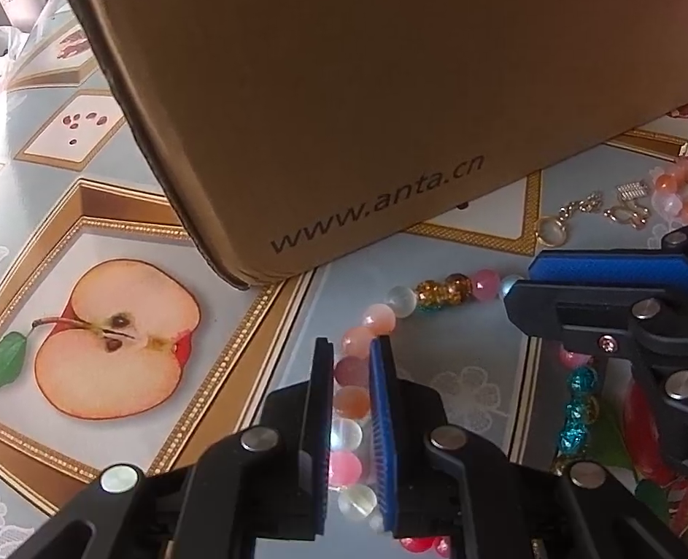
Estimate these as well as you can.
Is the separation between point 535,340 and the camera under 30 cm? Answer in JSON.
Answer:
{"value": true}
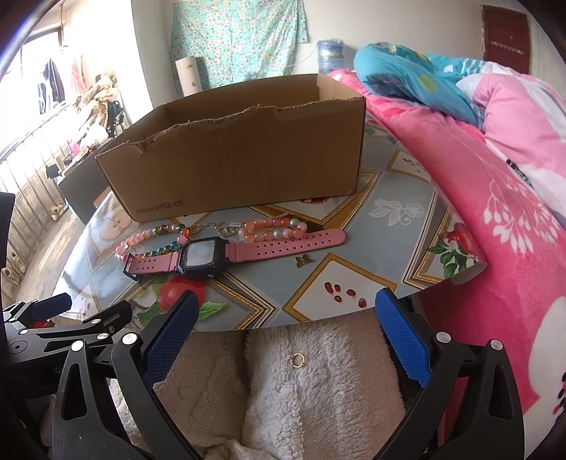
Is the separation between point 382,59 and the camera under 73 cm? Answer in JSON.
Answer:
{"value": true}
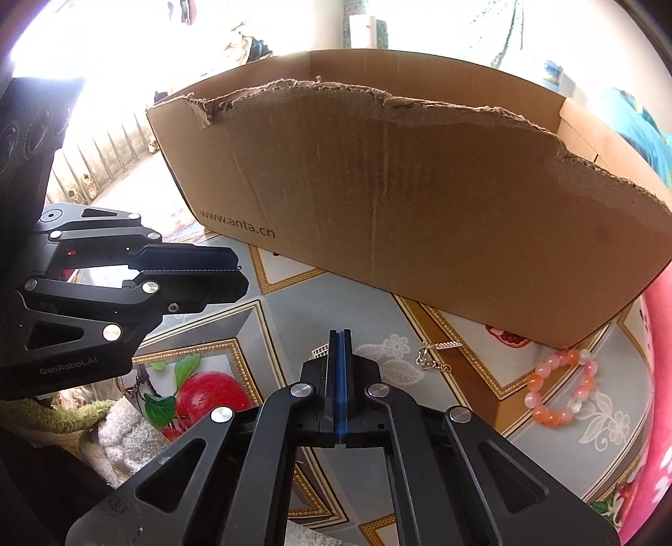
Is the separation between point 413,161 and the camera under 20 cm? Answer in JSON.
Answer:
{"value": true}
